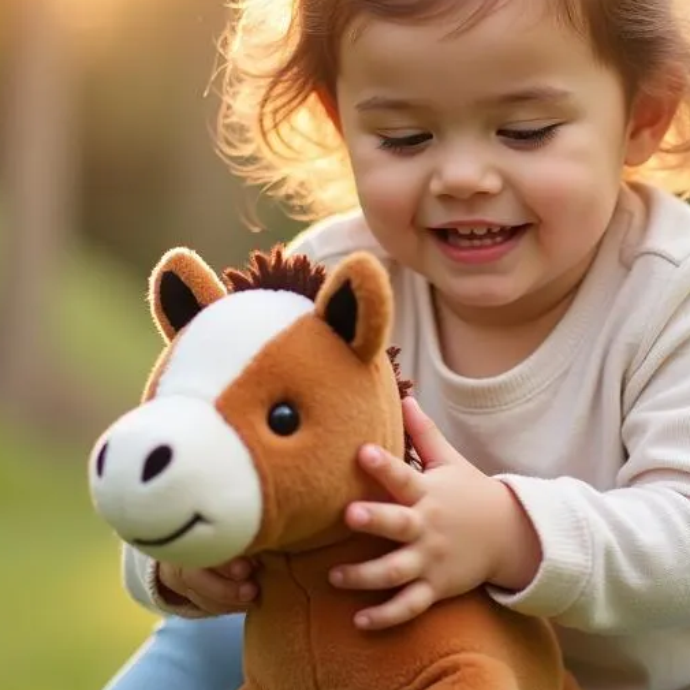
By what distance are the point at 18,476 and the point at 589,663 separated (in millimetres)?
12045

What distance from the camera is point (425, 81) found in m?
2.35

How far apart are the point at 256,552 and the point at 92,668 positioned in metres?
3.31

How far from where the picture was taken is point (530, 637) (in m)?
2.15

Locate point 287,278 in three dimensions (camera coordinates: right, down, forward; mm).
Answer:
(-71, -83, 2129)

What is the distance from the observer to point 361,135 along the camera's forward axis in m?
2.46

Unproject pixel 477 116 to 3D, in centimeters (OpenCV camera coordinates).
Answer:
(19, -32, 237)

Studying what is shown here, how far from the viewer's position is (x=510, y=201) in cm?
240

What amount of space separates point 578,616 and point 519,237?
0.59 metres

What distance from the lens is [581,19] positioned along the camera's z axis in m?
2.41

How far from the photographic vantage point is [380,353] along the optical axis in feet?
6.73

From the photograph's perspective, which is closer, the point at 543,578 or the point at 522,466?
the point at 543,578

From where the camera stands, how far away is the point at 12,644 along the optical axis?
582cm

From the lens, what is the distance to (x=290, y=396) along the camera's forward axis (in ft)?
6.48

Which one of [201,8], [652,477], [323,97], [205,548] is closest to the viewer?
[205,548]

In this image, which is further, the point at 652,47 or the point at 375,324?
the point at 652,47

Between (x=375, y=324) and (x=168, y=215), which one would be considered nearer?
(x=375, y=324)

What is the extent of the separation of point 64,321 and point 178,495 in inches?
680

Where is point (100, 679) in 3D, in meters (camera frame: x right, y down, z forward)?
(-0.71, 0.98, 5.00)

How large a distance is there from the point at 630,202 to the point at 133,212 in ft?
81.3

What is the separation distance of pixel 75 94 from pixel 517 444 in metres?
23.7

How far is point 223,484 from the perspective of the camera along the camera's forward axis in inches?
74.7

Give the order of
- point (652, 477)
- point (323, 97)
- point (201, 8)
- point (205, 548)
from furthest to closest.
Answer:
point (201, 8)
point (323, 97)
point (652, 477)
point (205, 548)
